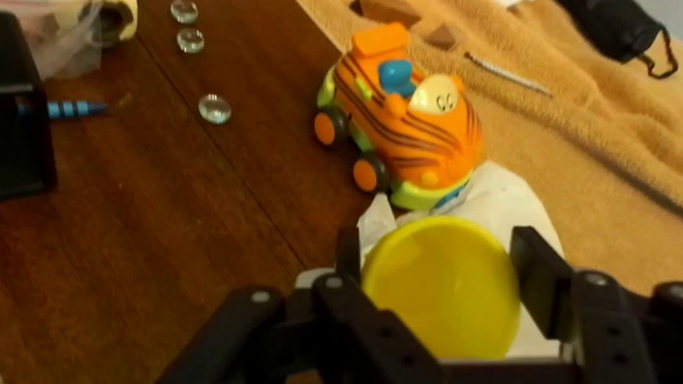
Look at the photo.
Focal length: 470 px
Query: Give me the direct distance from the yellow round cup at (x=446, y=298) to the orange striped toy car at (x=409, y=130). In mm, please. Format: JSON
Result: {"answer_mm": 147}
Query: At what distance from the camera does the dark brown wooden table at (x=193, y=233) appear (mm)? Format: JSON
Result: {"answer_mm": 258}
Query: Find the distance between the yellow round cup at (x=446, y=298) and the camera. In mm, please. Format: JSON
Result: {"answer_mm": 161}
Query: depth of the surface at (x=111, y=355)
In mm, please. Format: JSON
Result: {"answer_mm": 208}
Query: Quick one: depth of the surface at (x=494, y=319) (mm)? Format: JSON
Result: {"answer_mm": 157}
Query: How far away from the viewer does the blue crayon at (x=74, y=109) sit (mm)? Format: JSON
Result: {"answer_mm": 272}
